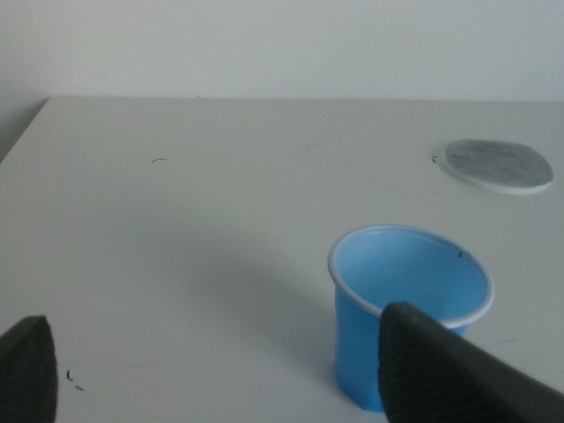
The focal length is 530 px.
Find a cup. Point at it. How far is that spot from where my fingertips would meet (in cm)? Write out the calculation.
Where the fingertips would meet: pixel (221, 350), depth ~ 11.9 cm
Cup: pixel (394, 263), depth ~ 28.7 cm
Ahead = object depth - fingertip depth = 28.7 - 11.9 = 16.8 cm
Right of the fingertips ~ 9.8 cm
Down from the fingertips ~ -0.3 cm
Straight-line distance = sqrt(ahead**2 + right**2 + down**2) = sqrt(16.8**2 + 9.8**2 + (-0.3)**2) = 19.5 cm
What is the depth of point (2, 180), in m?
0.477
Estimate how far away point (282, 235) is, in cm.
40.6
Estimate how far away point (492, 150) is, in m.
0.509
